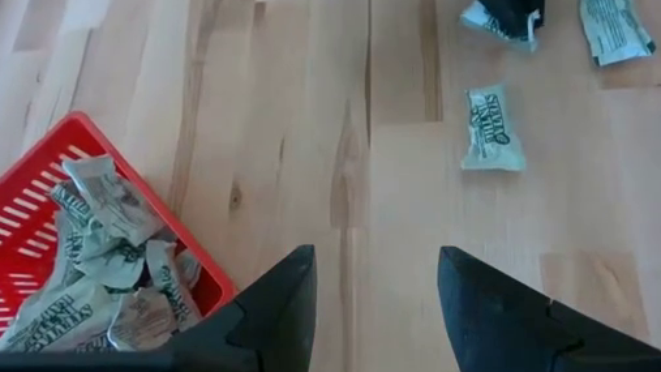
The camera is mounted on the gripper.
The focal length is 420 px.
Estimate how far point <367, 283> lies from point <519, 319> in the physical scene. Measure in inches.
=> 6.4 in
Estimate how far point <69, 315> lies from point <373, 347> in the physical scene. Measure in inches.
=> 5.9 in
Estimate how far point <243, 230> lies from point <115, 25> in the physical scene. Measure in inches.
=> 8.5 in
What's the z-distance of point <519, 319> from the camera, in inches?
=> 2.6 in
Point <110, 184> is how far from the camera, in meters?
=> 0.234 m
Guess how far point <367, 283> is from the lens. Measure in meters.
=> 0.225 m
